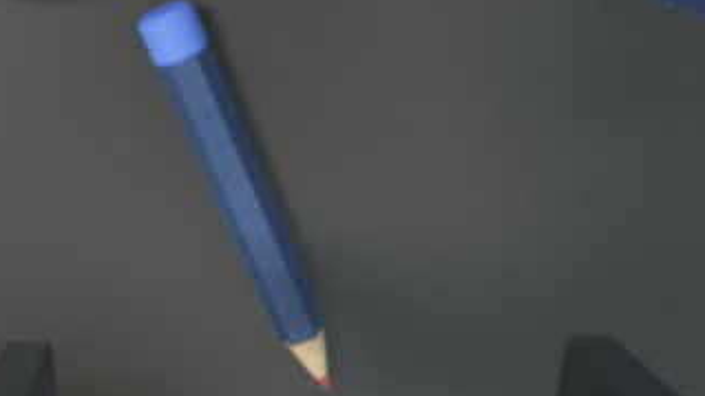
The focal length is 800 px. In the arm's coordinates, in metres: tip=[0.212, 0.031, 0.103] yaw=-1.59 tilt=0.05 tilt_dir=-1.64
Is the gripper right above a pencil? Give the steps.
Pencil: at (235, 178)
Going straight down, the gripper lands at: (261, 179)
Offset right in the picture ≈ -0.005 m
Offset up in the picture ≈ 0.002 m
Picture right, in the arm's axes = (cos(yaw), sin(yaw)) = (cos(-1.59), sin(-1.59)) = (-0.019, -1.000)
Picture up, in the arm's axes = (-sin(yaw), cos(yaw)) = (1.000, -0.019)
Move = offset right × picture right + offset up × picture up = -0.005 × (-0.019, -1.000) + 0.002 × (1.000, -0.019) = (0.002, 0.005) m
Target = tip + move = (0.212, 0.031) + (0.002, 0.005) = (0.214, 0.036) m
Distance to move = √(0.002² + 0.005²) = 0.005 m
Lined up (within 0.02 m)? 0.005 < 0.02, so yes
